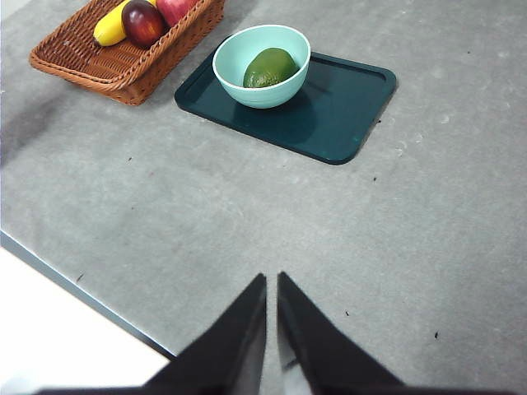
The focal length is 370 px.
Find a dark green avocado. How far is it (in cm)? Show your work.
Pixel: (269, 67)
Opposite edges: (244, 85), (289, 55)
Apparent size = √((289 − 244)² + (85 − 55)²) = 54 px
Physical size ≈ 6.7 cm
Distance = focal length × physical size ÷ apparent size = 370 × 6.7 ÷ 54 = 45.9 cm
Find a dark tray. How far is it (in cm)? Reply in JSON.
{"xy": [346, 108], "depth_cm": 46.4}
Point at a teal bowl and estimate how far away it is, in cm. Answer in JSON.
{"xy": [262, 91], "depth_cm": 42.6}
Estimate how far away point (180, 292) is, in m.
0.37
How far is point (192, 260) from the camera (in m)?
0.38
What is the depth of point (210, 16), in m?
0.58
